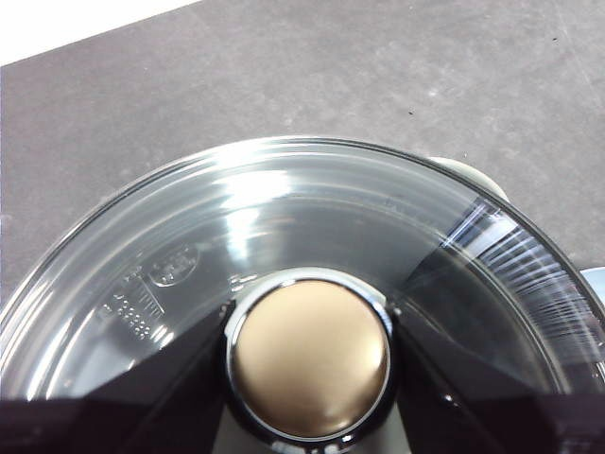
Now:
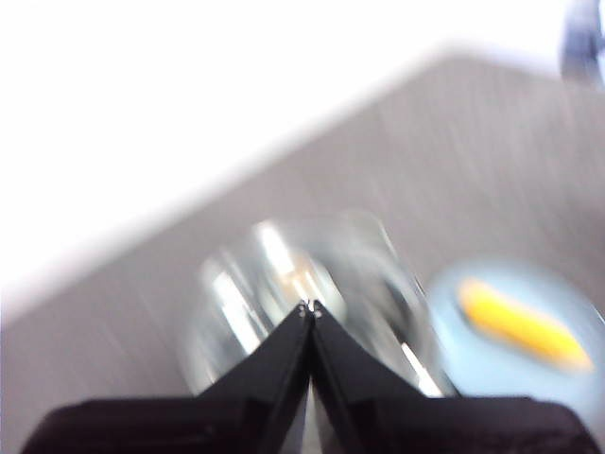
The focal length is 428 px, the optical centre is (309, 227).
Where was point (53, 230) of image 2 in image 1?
out of view
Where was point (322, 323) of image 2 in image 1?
on the gripper
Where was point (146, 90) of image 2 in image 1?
out of view
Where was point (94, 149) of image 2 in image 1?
out of view
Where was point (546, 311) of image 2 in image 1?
out of view
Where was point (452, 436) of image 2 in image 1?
on the gripper
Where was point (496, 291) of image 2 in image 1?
out of view
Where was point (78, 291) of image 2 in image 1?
out of view
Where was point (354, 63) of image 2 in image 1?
out of view
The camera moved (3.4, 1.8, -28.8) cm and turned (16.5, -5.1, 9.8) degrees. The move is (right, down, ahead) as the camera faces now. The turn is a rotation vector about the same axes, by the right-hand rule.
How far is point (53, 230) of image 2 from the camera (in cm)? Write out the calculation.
In image 1: out of view, so can't triangulate
Depth ≈ 71.4 cm
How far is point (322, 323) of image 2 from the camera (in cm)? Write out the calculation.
In image 1: it moves with the camera, so can't triangulate
Depth ≈ 11.2 cm
